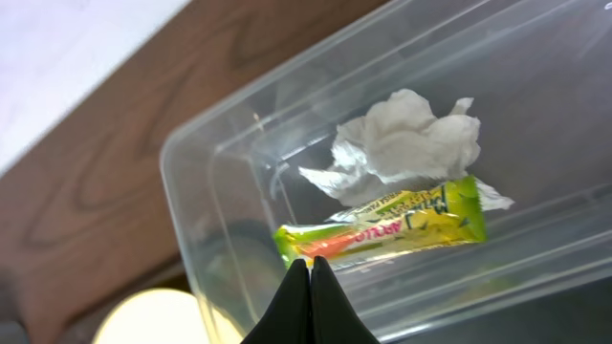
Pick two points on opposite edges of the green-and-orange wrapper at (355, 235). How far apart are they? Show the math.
Physical span ~ 13.0 cm
Endpoints: (280, 252), (480, 207)
Span in pixels = sqrt((480 - 280)**2 + (252 - 207)**2) = 205 px
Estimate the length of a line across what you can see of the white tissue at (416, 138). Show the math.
Physical span ~ 9.4 cm
Endpoints: (335, 158), (479, 124)
Span in pixels = sqrt((479 - 335)**2 + (158 - 124)**2) = 148 px
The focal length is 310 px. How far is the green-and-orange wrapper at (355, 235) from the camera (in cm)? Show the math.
Depth = focal length * physical span / span in pixels = 310 * 13.0 / 205 = 19.7 cm
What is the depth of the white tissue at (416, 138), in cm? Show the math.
Depth = focal length * physical span / span in pixels = 310 * 9.4 / 148 = 19.7 cm
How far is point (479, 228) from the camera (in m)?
0.185
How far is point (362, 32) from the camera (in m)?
0.159
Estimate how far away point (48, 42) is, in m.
0.290
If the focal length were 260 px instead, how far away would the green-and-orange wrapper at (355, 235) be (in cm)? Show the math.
Depth = focal length * physical span / span in pixels = 260 * 13.0 / 205 = 16.5 cm
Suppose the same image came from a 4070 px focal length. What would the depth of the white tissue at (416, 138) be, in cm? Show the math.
Depth = focal length * physical span / span in pixels = 4070 * 9.4 / 148 = 258.5 cm
